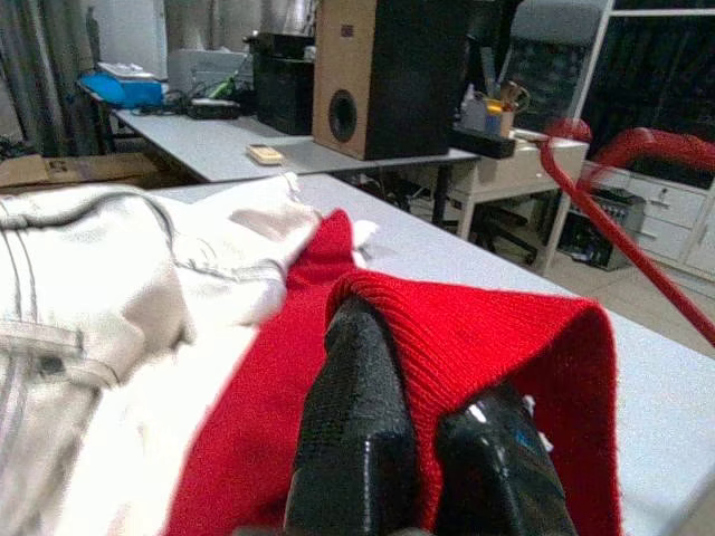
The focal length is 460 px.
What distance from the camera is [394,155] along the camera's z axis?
41.20 inches

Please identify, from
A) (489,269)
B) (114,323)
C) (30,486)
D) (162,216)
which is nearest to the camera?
(30,486)

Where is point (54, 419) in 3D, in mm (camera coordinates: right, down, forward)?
(-130, 63, 190)

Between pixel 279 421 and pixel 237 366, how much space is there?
41 mm

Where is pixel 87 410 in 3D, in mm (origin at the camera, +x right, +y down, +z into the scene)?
(-122, 62, 200)

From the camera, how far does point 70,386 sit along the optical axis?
0.20m

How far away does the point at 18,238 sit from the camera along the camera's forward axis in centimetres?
23.2

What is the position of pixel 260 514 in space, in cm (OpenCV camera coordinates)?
(-3.7, 9.1, 16.8)

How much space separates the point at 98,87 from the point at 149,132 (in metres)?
0.40

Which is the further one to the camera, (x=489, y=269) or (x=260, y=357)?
(x=489, y=269)

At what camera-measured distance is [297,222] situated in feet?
1.45

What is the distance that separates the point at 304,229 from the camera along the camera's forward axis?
1.463ft

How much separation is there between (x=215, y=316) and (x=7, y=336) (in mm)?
116

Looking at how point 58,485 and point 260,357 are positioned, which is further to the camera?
point 260,357

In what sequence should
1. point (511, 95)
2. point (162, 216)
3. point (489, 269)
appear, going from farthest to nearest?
point (511, 95) > point (489, 269) > point (162, 216)

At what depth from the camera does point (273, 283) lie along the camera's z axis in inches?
12.94

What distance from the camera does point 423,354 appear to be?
0.198 feet

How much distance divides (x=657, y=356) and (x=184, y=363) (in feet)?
1.35

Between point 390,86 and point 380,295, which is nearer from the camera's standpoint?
point 380,295

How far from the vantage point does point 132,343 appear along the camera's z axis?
0.23 metres

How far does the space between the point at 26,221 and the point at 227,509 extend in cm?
19.3

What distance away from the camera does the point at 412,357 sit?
6.1 centimetres
